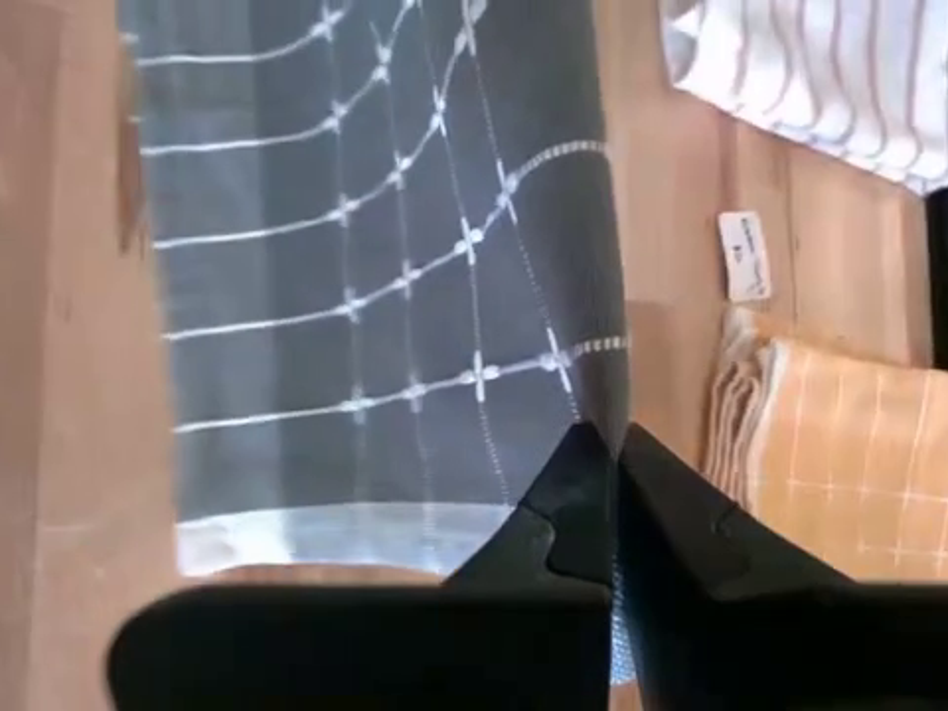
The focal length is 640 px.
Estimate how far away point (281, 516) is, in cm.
22.2
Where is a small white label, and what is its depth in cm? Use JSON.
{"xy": [739, 224], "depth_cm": 35.3}
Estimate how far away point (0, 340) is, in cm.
19.4
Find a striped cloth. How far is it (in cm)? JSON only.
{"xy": [828, 70], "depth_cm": 37.5}
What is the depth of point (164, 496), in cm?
21.2
